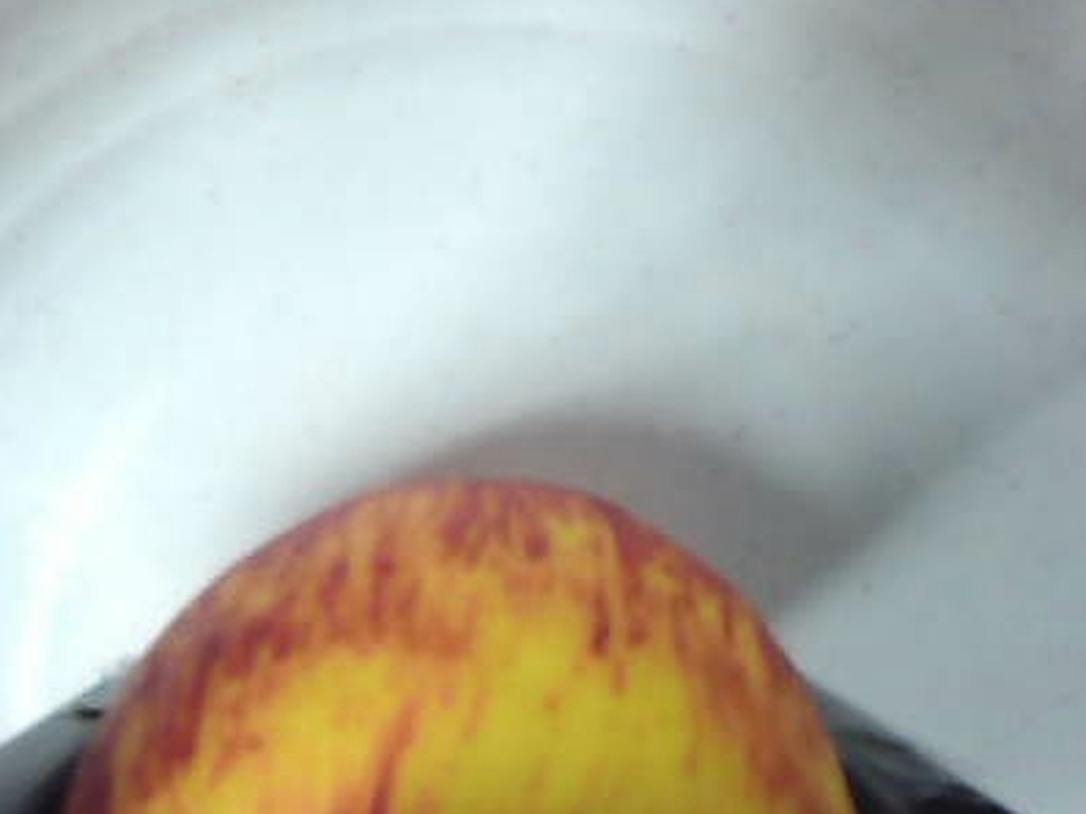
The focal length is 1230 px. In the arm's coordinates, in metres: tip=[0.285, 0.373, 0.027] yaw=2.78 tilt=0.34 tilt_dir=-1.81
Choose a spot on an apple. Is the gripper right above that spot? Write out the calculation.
Apple: at (473, 763)
Spot straight below the gripper: (453, 703)
Gap right in the picture ≈ 0.004 m
Gap up in the picture ≈ 0.009 m, after correcting for the viewing angle (in raw pixels, the point is below the landing spot)
Picture right, in the arm's axes = (cos(yaw), sin(yaw)) = (cos(2.78), sin(2.78)) = (-0.935, 0.354)
Picture up, in the arm's axes = (-sin(yaw), cos(yaw)) = (-0.354, -0.935)
Move = gap right × picture right + gap up × picture up = 0.004 × (-0.935, 0.354) + 0.009 × (-0.354, -0.935) = (-0.007, -0.007) m
New position = tip + move = (0.285, 0.373) + (-0.007, -0.007) = (0.278, 0.366) m
Distance to move = √((-0.007)² + (-0.007)²) = 0.010 m
Lined up (within 0.02 m)? 0.010 < 0.02, so yes
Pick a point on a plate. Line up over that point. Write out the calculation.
Plate: at (747, 174)
Spot straight below the gripper: (453, 703)
Gap right in the picture ≈ 0.030 m
Gap up in the picture ≈ 0.056 m
Picture right, in the arm's axes = (cos(yaw), sin(yaw)) = (cos(2.78), sin(2.78)) = (-0.935, 0.354)
Picture up, in the arm's axes = (-sin(yaw), cos(yaw)) = (-0.354, -0.935)
Move = gap right × picture right + gap up × picture up = 0.030 × (-0.935, 0.354) + 0.056 × (-0.354, -0.935) = (-0.048, -0.042) m
New position = tip + move = (0.285, 0.373) + (-0.048, -0.042) = (0.237, 0.331) m
Distance to move = √((-0.048)² + (-0.042)²) = 0.064 m
Lined up already (within 0.02 m)? 0.064 ≥ 0.02, so no
